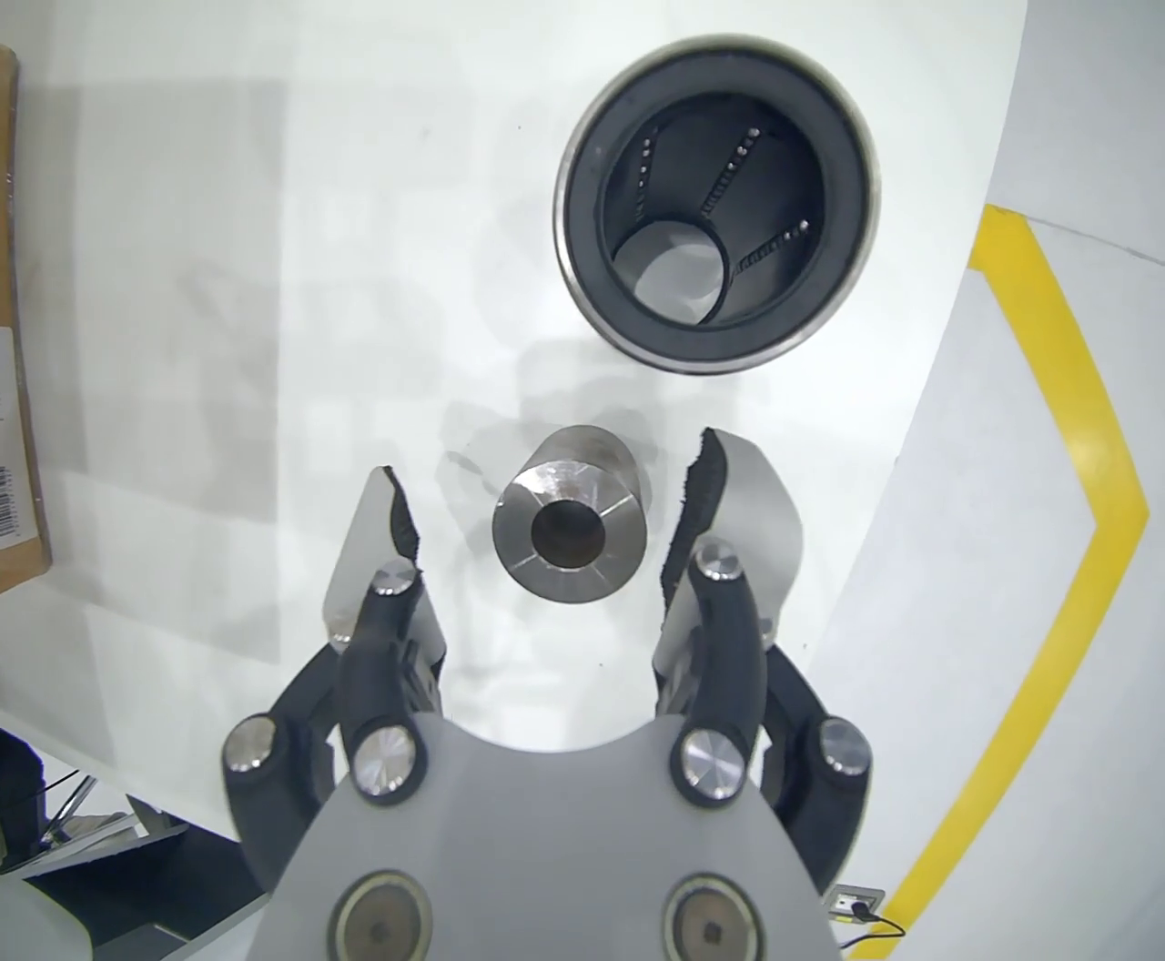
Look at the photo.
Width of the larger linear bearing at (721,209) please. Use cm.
The real width of the larger linear bearing at (721,209) is roughly 4.9 centimetres.

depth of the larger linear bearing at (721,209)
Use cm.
The z-distance from the camera to the larger linear bearing at (721,209) is 10.1 centimetres.

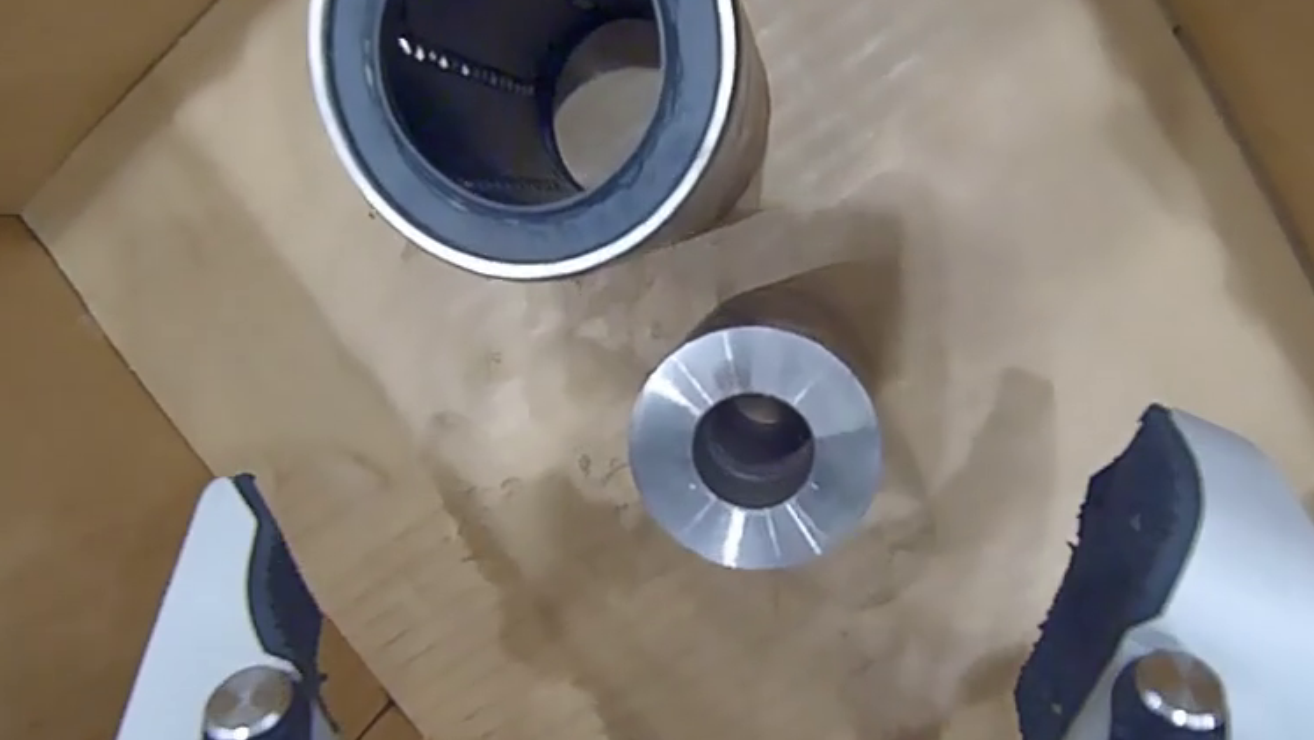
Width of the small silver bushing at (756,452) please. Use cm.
The real width of the small silver bushing at (756,452) is roughly 3.8 centimetres.

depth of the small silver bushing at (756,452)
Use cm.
The z-distance from the camera to the small silver bushing at (756,452) is 13.0 centimetres.

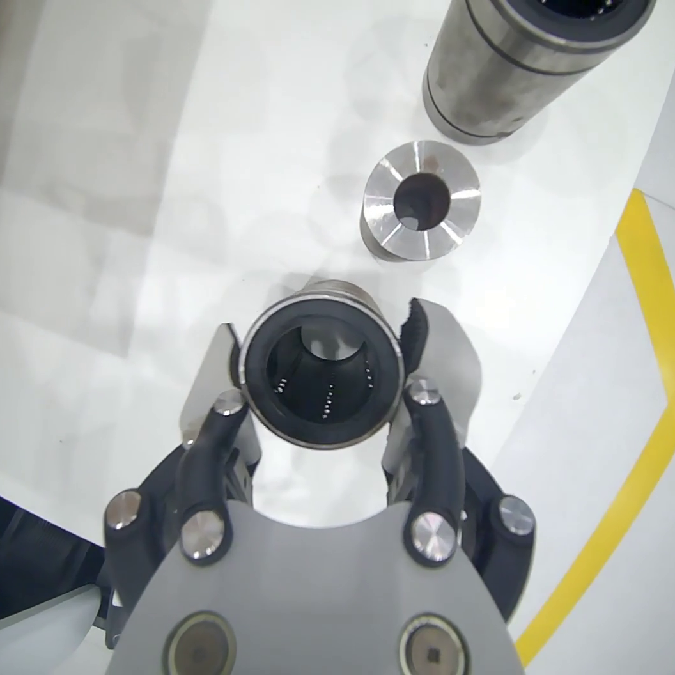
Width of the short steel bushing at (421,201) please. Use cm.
The real width of the short steel bushing at (421,201) is roughly 3.8 centimetres.

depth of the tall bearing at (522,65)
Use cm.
The z-distance from the camera to the tall bearing at (522,65) is 7.8 centimetres.

